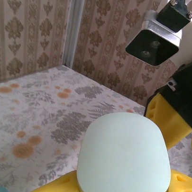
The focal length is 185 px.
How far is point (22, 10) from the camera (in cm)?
60.3
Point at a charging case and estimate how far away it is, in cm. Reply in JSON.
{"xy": [122, 166], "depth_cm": 7.3}
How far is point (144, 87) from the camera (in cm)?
82.0
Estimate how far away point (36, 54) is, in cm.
74.4
